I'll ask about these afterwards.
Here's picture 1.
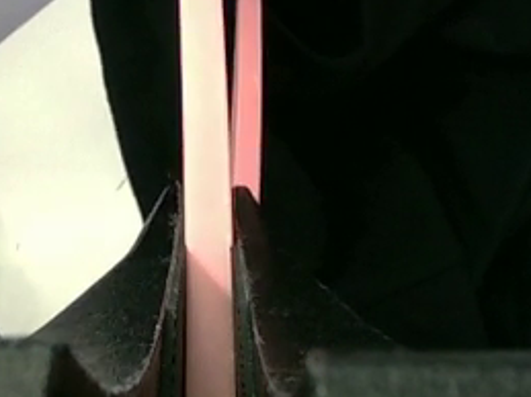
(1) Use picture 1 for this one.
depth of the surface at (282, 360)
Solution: Approximately 0.079 meters
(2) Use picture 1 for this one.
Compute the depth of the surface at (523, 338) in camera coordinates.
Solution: Approximately 0.317 meters
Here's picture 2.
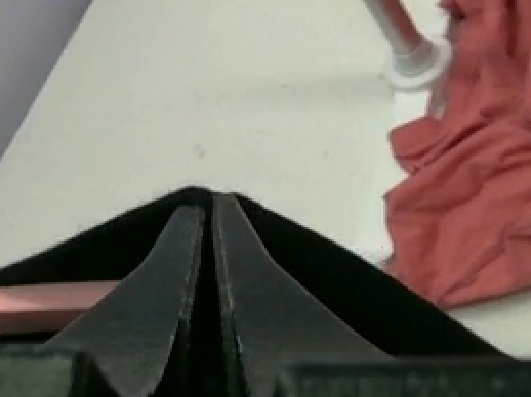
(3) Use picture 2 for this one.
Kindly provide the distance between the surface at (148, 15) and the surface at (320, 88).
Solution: Approximately 0.311 meters
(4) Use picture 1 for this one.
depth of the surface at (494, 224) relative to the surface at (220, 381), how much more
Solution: Approximately 0.222 meters
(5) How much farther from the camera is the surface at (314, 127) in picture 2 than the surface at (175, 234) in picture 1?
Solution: 0.569 meters
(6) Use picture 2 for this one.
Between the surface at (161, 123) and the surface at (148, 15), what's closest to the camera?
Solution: The surface at (161, 123)
